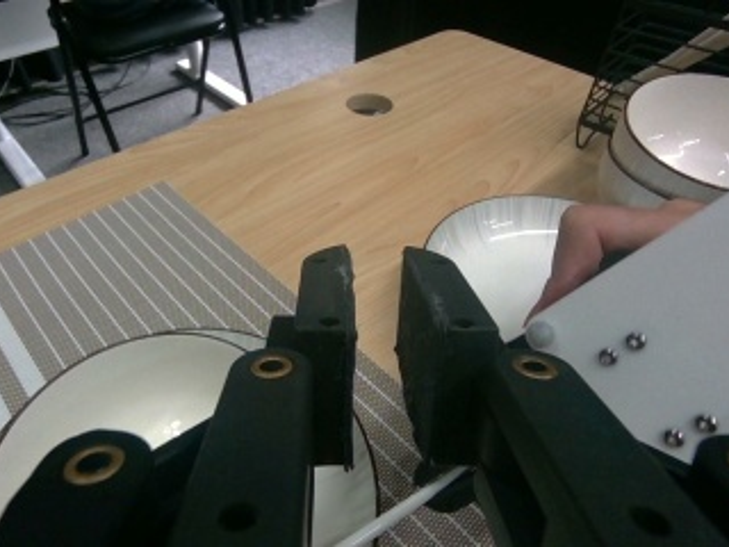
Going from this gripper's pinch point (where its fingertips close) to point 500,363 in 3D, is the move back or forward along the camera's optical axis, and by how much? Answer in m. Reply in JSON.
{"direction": "back", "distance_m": 0.039}

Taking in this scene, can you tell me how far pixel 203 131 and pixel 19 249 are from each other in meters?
0.20

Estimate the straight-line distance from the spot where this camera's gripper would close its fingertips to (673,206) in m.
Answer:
0.12

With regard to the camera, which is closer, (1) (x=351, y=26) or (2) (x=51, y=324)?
(2) (x=51, y=324)

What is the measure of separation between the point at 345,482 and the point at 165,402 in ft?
0.30

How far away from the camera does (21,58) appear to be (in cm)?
171.4

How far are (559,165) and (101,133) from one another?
1614mm

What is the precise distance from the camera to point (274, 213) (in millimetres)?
393

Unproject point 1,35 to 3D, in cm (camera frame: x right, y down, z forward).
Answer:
(-106.4, -69.8, 136.3)

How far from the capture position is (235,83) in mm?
1907

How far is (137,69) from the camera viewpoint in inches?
76.88

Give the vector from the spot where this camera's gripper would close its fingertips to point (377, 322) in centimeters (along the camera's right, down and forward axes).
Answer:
(0.6, 2.4, 20.7)

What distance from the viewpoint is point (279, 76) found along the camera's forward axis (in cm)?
196.5

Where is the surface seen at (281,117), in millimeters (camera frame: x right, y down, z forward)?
(-86, -159, 501)

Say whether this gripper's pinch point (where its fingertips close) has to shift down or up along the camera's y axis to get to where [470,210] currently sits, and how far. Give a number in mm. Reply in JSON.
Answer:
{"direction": "up", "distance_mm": 50}

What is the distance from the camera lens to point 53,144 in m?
1.55

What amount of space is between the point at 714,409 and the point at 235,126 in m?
0.46

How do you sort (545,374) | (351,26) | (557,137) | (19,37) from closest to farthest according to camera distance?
(545,374) → (557,137) → (19,37) → (351,26)

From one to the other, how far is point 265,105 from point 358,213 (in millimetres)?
202

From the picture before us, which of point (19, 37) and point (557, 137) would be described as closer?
point (557, 137)

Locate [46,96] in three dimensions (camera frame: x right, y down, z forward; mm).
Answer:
(-1199, -667, 1772)

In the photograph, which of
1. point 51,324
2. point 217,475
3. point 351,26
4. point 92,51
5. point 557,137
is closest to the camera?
point 217,475

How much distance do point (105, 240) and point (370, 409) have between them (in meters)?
0.24

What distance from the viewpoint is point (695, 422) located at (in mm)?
110

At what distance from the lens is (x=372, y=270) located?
354 millimetres

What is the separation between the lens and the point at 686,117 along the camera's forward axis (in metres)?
0.36
